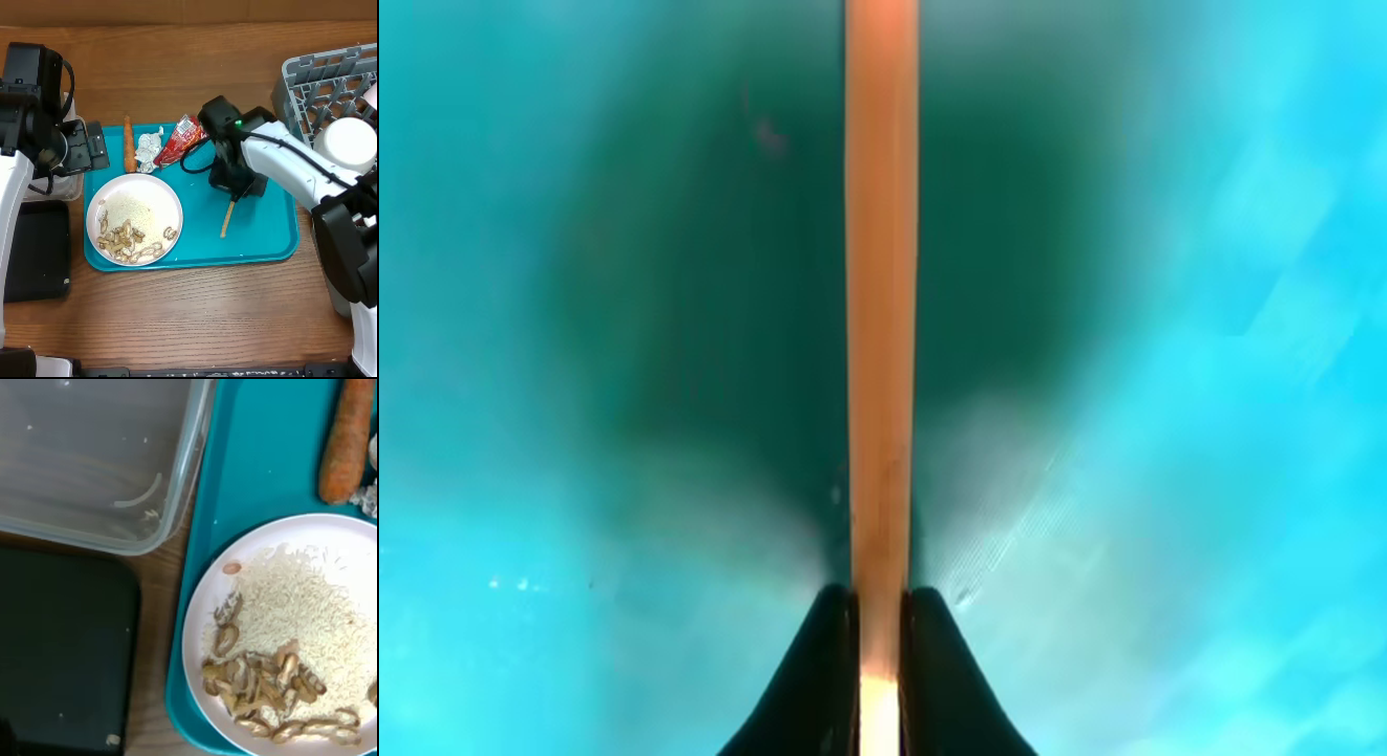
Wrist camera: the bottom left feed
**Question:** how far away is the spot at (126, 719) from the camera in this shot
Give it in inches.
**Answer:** approx. 13.1 in

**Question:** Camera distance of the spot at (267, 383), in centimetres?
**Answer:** approx. 29.3 cm

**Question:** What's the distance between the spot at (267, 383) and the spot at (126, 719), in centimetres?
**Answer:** approx. 26.5 cm

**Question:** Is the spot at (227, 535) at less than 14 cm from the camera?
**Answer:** no

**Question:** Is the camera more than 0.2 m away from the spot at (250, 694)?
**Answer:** yes

